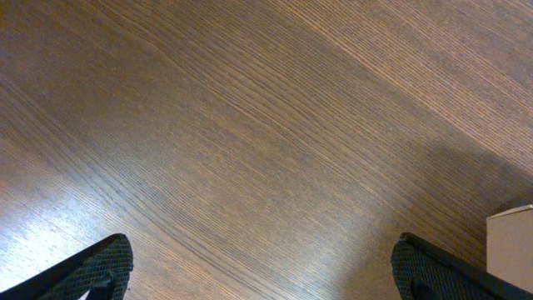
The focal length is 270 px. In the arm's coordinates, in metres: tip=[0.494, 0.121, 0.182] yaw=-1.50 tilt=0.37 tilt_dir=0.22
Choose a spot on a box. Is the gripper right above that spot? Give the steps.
Box: pixel (510, 225)
Spot straight below the gripper: (277, 165)
Gap right in the image ≈ 0.209 m
Gap up in the image ≈ -0.045 m
Image right, in the arm's axes = (cos(yaw), sin(yaw)) = (cos(-1.50), sin(-1.50)) = (0.071, -0.997)
Image up, in the arm's axes = (-sin(yaw), cos(yaw)) = (0.997, 0.071)
Move = gap right × image right + gap up × image up = 0.209 × (0.071, -0.997) + (-0.045) × (0.997, 0.071) = (-0.030, -0.212) m
New position = tip + move = (0.494, 0.121) + (-0.030, -0.212) = (0.464, -0.091) m
Length of the move = √((-0.030)² + (-0.212)²) = 0.214 m
Lined up (within 0.02 m)? 0.214 ≥ 0.02, so no
